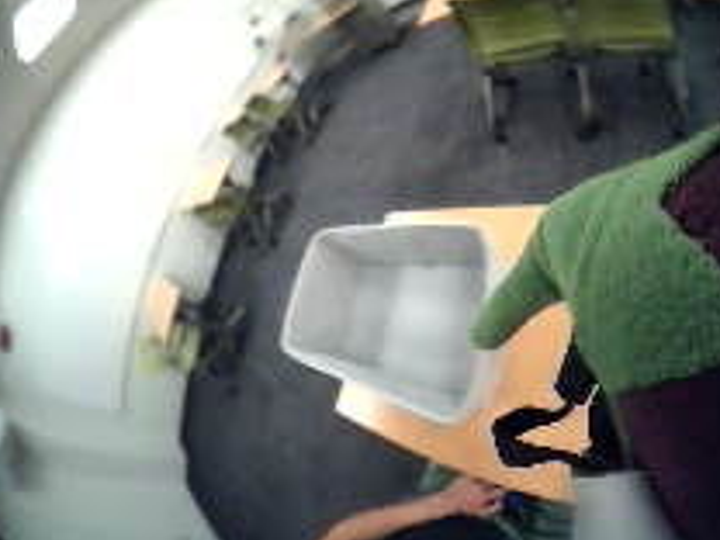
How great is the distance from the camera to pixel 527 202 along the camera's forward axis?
115.4 centimetres

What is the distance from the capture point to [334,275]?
0.576 m

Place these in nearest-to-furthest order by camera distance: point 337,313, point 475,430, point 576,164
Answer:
1. point 475,430
2. point 337,313
3. point 576,164

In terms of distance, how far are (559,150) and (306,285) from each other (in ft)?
4.660

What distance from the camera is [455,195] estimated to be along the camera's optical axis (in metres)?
1.412

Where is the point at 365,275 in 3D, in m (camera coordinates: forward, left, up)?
(0.622, -0.012, -0.012)

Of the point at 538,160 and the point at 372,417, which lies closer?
the point at 372,417

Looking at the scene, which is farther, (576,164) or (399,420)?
(576,164)

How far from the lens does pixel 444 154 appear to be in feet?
5.075

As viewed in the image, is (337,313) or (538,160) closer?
(337,313)

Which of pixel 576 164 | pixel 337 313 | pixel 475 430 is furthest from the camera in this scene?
pixel 576 164

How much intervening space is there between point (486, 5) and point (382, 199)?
49.63 inches

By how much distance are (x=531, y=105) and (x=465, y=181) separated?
668 millimetres

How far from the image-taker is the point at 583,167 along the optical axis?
1007 mm

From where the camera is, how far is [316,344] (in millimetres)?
549

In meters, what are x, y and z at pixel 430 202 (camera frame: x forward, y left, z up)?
(1.495, -0.415, 0.384)

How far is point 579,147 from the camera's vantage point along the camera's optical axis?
3.386 feet

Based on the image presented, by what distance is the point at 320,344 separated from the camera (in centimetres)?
55.4

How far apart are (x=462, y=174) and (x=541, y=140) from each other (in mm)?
495

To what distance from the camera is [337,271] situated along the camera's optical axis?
581 mm

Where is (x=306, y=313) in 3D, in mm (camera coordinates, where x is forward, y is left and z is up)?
(537, 107, -89)

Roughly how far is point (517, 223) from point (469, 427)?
1.191ft

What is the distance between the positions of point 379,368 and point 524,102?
1.730 meters
